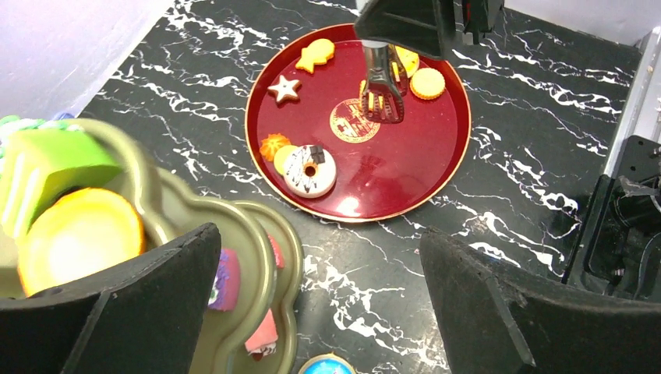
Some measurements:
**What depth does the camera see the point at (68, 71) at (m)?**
About 0.495 meters from the camera.

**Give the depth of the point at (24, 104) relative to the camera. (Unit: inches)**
Somewhere near 18.5 inches.

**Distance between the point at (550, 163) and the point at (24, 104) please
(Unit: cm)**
Looks like 73.0 centimeters.

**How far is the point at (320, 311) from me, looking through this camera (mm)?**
Roughly 404 millimeters.

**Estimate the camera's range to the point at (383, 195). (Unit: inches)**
Close to 17.3 inches.

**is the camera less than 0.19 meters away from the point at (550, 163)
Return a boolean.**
False

